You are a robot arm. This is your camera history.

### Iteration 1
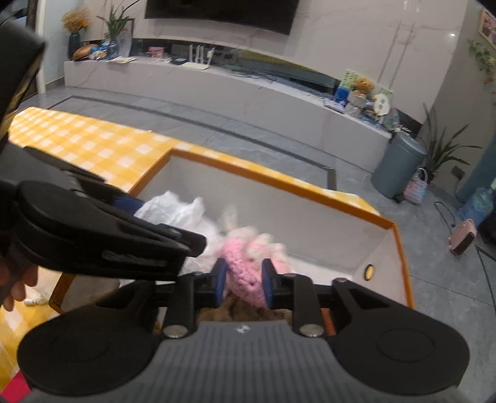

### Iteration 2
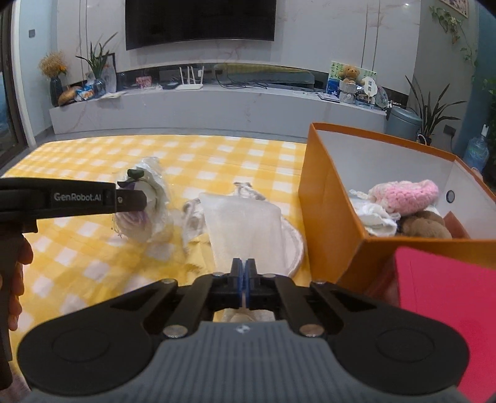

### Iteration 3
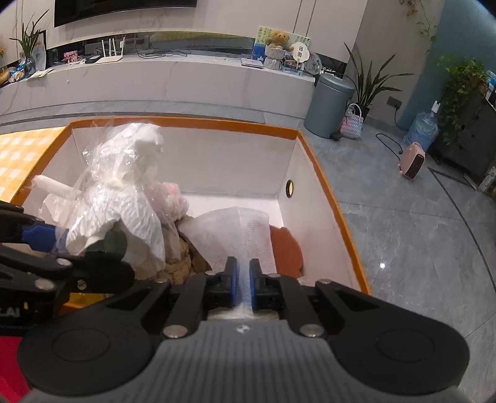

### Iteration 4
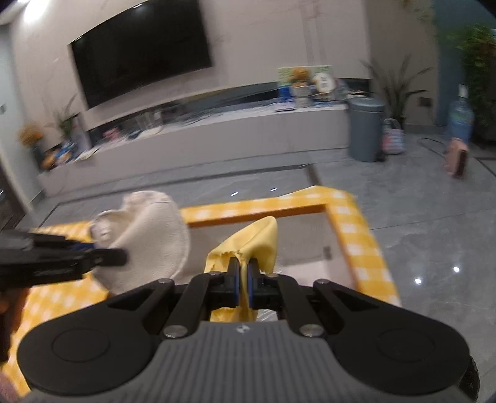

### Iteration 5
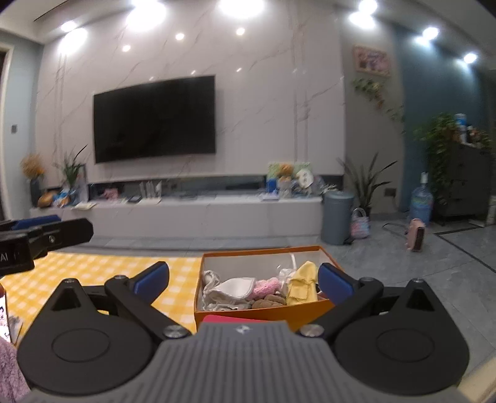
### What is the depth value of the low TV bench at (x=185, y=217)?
It's about 189.6 cm away.

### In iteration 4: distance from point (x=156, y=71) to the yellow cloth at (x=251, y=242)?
approx 179.4 cm

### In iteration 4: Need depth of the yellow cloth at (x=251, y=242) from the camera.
It's roughly 14.0 cm from the lens.

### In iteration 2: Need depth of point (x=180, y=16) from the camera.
It's roughly 124.9 cm from the lens.

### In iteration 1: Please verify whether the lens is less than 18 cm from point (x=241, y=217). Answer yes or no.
No.

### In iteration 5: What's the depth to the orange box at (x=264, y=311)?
34.5 cm or so.

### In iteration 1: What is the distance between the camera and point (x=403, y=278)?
20.0 cm or so.

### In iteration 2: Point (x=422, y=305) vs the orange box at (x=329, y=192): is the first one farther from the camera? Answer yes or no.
No.

